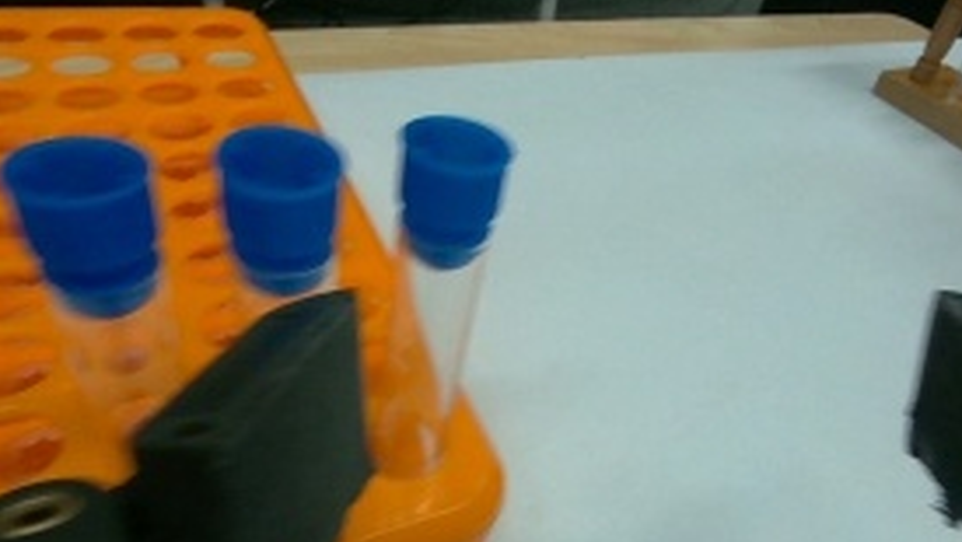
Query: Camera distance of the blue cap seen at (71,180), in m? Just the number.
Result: 0.094
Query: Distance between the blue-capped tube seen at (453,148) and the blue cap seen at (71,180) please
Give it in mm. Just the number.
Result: 48
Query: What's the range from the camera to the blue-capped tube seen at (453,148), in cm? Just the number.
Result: 11.0
